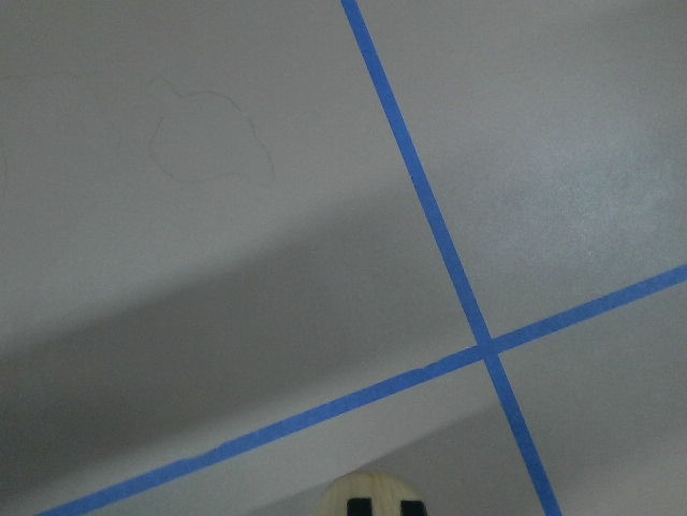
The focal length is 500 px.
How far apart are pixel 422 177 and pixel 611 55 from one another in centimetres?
15.7

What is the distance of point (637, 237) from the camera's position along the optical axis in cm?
32.6

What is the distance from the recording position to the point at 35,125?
1.073 ft

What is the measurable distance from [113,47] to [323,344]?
0.798 feet

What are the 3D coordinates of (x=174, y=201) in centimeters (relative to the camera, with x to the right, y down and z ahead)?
(-11.1, -3.6, 32.4)

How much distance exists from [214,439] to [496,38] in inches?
12.69

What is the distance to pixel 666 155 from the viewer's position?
13.08 inches

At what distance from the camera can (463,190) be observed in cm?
32.8

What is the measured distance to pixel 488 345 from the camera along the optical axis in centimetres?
31.8

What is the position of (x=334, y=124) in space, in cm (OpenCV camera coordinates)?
(-0.7, -8.8, 33.1)

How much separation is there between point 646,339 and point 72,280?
14.61 inches

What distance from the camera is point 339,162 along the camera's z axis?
32.8 cm

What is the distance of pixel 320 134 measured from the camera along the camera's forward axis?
330 millimetres

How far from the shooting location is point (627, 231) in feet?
1.072

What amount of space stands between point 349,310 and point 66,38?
10.39 inches

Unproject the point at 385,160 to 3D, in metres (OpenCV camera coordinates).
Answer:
(0.027, -0.063, 0.329)

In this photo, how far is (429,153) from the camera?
33.0 cm

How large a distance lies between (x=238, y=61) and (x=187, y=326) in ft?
0.585
